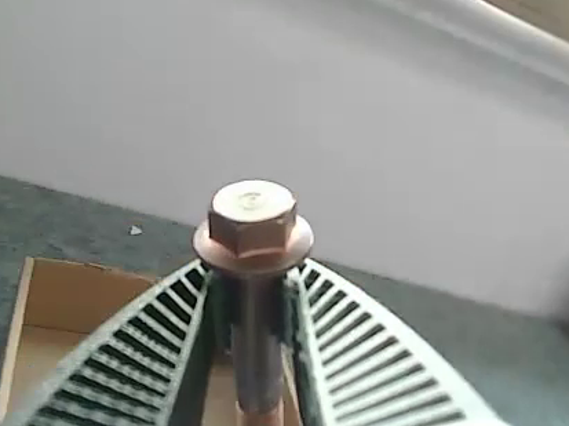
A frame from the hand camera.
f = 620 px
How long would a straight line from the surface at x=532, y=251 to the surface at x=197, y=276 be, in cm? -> Around 59.6 centimeters, point to point.
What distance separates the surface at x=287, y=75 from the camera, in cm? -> The camera is 49.7 centimeters from the surface at x=287, y=75.
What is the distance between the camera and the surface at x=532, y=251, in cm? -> Roughly 65.2 centimeters.
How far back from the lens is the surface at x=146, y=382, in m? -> 0.094 meters from the camera.
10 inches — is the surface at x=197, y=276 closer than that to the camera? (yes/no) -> yes
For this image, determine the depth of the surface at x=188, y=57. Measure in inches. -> Roughly 18.6 inches.
